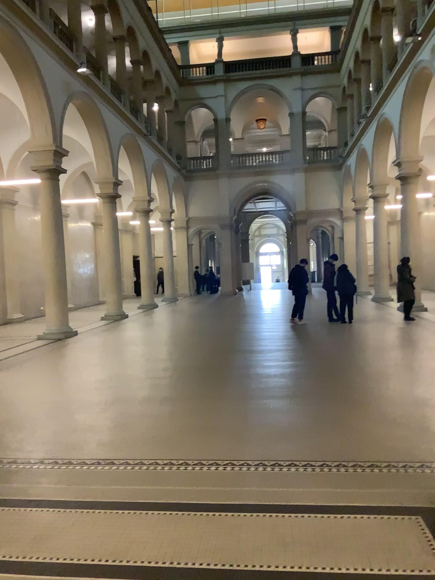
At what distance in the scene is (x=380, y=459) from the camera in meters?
3.72

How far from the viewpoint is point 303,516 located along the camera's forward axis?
118 inches

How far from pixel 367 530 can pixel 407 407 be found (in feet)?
7.25

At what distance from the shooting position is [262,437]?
4328mm

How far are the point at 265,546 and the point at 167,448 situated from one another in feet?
5.37

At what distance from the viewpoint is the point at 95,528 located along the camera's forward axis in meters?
2.95

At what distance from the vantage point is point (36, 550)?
2719 millimetres

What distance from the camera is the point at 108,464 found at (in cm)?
387

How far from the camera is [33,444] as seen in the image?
4.28 m

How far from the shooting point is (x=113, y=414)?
496cm

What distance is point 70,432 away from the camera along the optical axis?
14.8 feet

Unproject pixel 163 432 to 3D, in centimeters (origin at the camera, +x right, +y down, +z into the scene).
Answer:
(-50, 140, 451)

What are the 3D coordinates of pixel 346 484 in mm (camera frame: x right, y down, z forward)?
(915, 1415, 3377)

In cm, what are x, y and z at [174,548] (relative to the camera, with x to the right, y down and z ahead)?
(-23, 148, 268)
